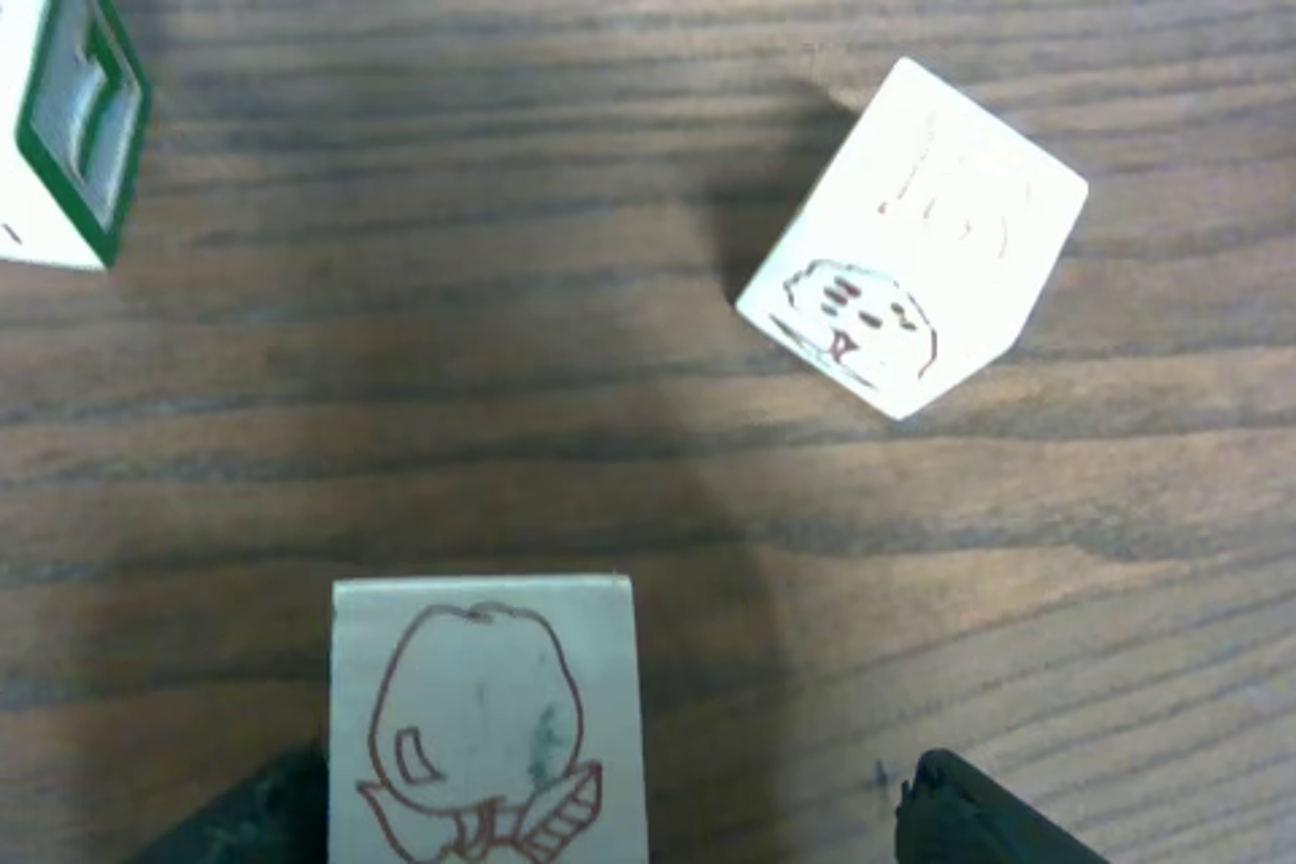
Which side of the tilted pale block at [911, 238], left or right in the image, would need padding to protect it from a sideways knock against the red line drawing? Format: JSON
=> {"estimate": "left"}
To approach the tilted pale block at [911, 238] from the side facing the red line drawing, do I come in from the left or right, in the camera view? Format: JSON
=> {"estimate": "left"}
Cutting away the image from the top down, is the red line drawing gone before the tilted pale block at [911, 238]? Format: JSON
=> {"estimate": "no"}
